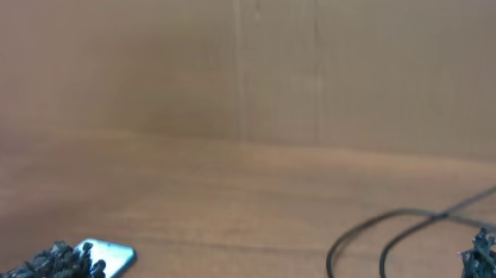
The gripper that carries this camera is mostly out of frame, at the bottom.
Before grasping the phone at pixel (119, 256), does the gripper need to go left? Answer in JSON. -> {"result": true}
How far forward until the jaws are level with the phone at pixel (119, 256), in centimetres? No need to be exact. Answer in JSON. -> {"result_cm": 25}
